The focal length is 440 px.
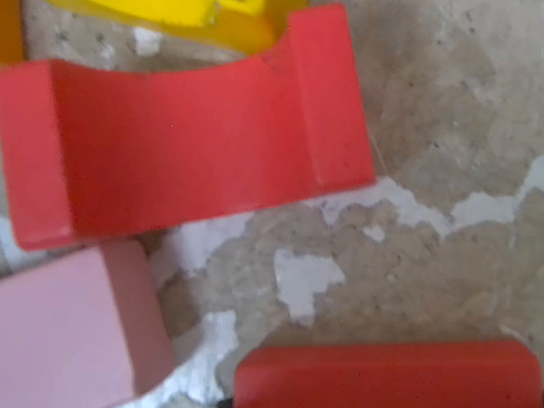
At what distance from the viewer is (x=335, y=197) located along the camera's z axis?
101mm

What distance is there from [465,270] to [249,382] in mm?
50

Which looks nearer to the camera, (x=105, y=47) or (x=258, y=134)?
(x=258, y=134)

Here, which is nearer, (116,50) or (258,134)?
(258,134)

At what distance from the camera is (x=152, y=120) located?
0.291 feet

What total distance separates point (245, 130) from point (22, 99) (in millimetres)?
36

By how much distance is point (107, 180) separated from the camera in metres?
0.088

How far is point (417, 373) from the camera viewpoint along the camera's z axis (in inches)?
3.26

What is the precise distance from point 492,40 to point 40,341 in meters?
0.111

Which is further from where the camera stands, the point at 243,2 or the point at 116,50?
the point at 116,50

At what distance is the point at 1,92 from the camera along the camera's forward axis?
0.086 meters

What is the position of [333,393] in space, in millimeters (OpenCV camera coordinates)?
(12, 34, 87)

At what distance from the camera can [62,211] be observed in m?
0.084

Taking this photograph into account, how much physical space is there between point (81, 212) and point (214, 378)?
47mm

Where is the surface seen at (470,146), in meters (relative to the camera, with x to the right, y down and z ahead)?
(0.045, -0.012, 0.094)

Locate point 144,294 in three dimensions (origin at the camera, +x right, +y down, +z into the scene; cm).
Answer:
(-2.5, 1.8, 10.5)

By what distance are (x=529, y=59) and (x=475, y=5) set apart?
0.057 ft

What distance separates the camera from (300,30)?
7.3cm

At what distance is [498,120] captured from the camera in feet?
0.302

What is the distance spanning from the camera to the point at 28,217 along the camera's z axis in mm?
85

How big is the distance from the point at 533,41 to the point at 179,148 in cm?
8.1
